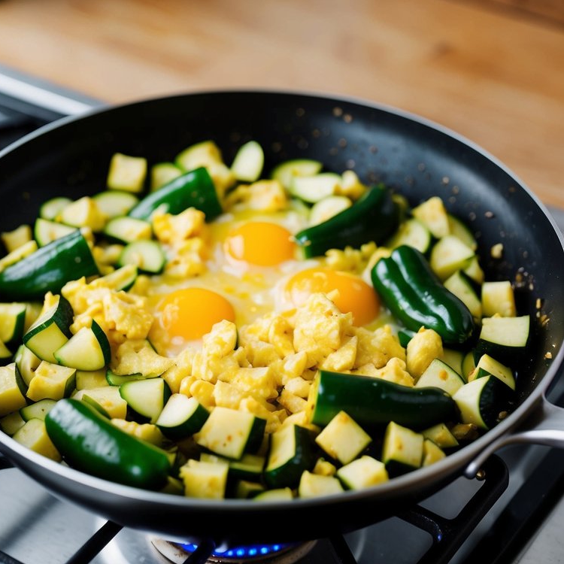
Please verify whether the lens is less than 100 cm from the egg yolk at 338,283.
yep
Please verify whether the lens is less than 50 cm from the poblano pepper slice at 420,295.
nope
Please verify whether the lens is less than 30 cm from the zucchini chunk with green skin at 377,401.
nope
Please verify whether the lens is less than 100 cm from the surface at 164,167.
yep
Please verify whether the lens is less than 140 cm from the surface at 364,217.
yep
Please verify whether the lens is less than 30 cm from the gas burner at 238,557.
nope
